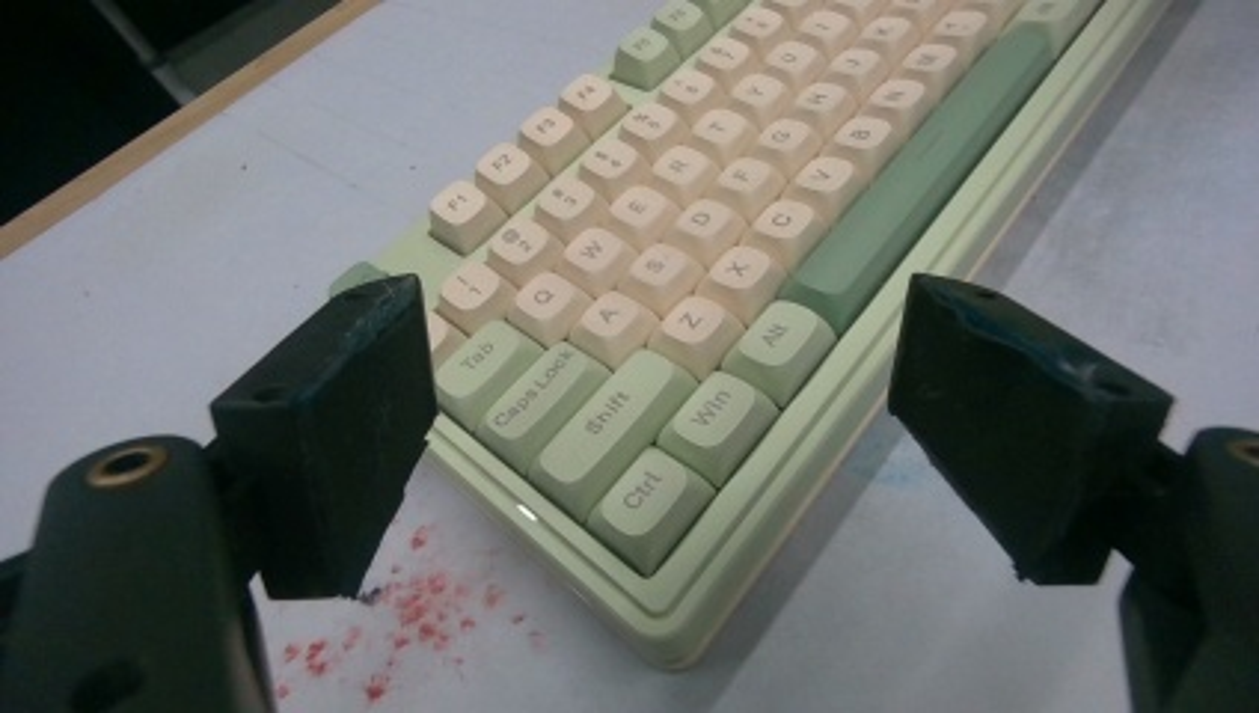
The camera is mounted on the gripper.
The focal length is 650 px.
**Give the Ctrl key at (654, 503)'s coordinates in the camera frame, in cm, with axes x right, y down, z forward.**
(0.5, 2.9, 12.9)

